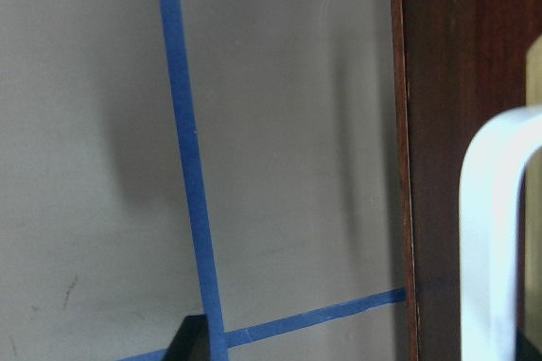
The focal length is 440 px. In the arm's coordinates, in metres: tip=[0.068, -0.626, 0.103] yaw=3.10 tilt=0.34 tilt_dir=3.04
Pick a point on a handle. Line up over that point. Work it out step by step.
Handle: pixel (492, 249)
Where the gripper would land: (267, 241)
Offset right in the image ~ 0.033 m
Offset up in the image ~ 0.035 m
Image right, in the arm's axes = (cos(yaw), sin(yaw)) = (cos(3.10), sin(3.10)) = (-0.999, 0.042)
Image up, in the arm's axes = (-sin(yaw), cos(yaw)) = (-0.042, -0.999)
Move = offset right * image right + offset up * image up = 0.033 * (-0.999, 0.042) + 0.035 * (-0.042, -0.999) = (-0.034, -0.034) m
Goal = tip + move = (0.068, -0.626) + (-0.034, -0.034) = (0.034, -0.660) m
Length of the move = sqrt((-0.034)**2 + (-0.034)**2) = 0.048 m
Lined up before the move (within 0.02 m)? 0.048 >= 0.02, so no
